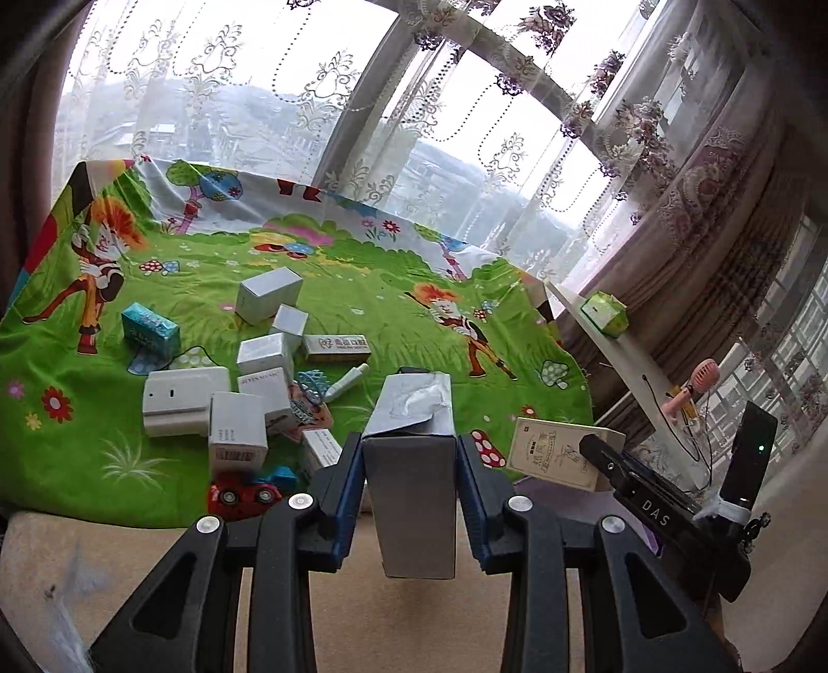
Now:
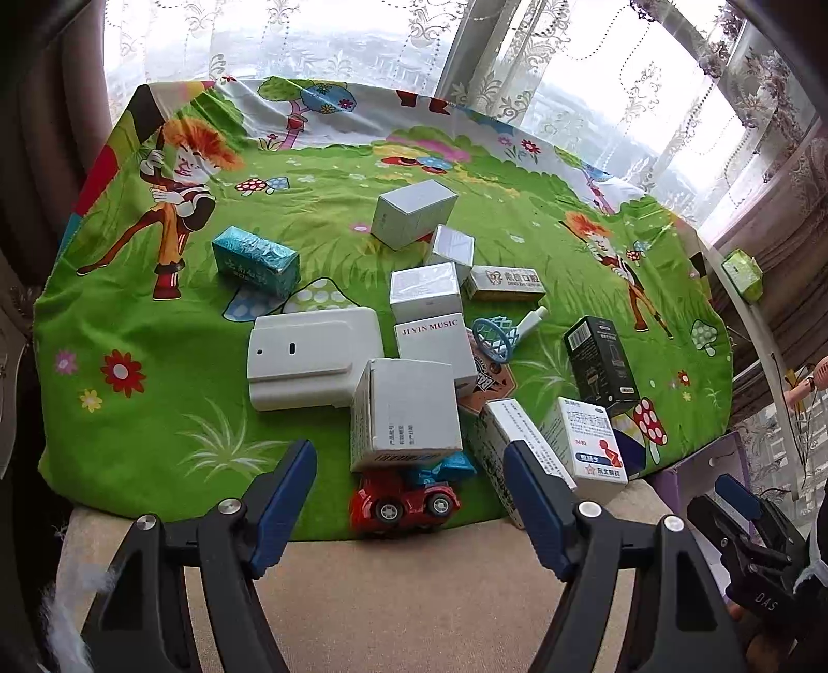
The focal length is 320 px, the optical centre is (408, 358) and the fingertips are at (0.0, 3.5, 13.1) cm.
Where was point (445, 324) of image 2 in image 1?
[270, 375]
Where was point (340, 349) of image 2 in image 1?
[202, 394]
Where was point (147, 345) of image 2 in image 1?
[73, 387]
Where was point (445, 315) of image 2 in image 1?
[271, 369]
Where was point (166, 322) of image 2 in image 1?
[87, 371]
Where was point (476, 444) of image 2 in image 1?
[302, 464]
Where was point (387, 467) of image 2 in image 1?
[232, 470]
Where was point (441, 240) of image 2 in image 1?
[280, 317]
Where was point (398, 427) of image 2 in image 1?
[225, 430]
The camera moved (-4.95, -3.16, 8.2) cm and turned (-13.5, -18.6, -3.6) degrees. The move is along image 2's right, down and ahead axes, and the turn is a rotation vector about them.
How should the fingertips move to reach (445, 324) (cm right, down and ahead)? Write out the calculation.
In image 1: (270, 375)
Lens distortion: too large to triangulate
Depth by eye ≈ 18.3 cm
Right of the camera = (x - centre x) × depth / focal length = (445 - 408) × 18.3 / 320 = 2.1 cm
Down from the camera = (y - centre y) × depth / focal length = (324 - 358) × 18.3 / 320 = -1.9 cm
From the fingertips = (right, down, depth) - fingertips = (2.1, -1.9, 18.3) - (0.0, 3.5, 13.1) = (2.1, -5.4, 5.2) cm
Between the fingers? no
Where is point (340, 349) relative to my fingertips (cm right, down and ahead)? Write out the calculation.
In image 1: (202, 394)
Lens distortion: too large to triangulate
Depth by eye ≈ 18.4 cm
Right of the camera = (x - centre x) × depth / focal length = (340 - 408) × 18.4 / 320 = -3.9 cm
Down from the camera = (y - centre y) × depth / focal length = (349 - 358) × 18.4 / 320 = -0.5 cm
From the fingertips = (right, down, depth) - fingertips = (-3.9, -0.5, 18.4) - (0.0, 3.5, 13.1) = (-3.9, -4.0, 5.3) cm
Between the fingers? no
